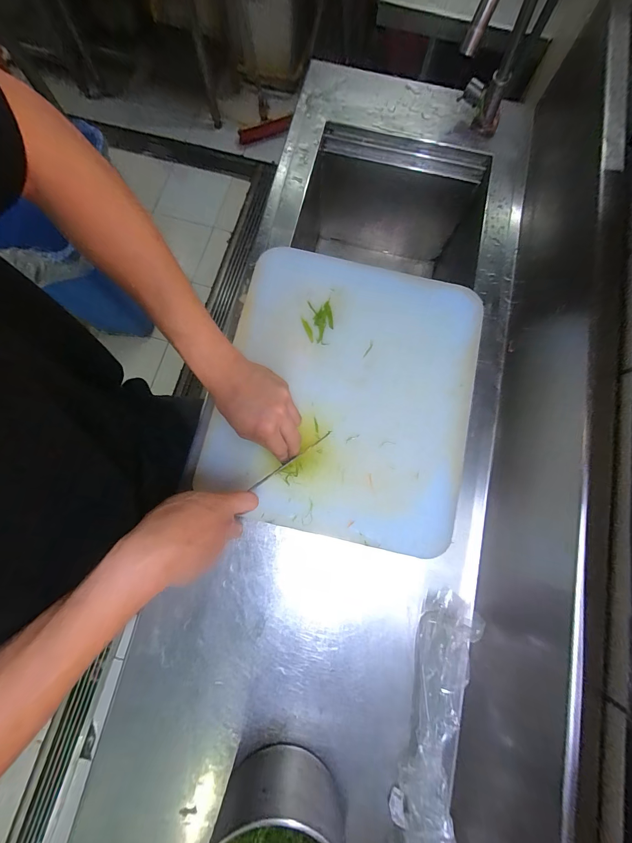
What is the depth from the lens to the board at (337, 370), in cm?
45.3
